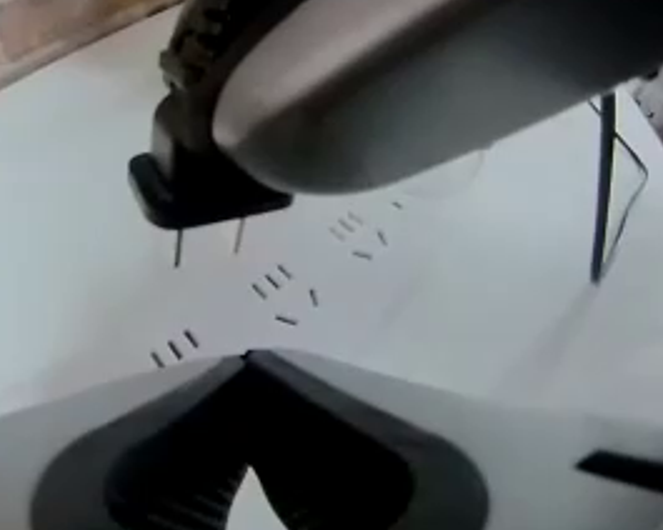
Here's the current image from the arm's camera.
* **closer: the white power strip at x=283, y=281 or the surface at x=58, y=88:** the white power strip at x=283, y=281
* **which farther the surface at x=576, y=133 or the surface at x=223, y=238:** the surface at x=576, y=133
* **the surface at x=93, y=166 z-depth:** 191 millimetres
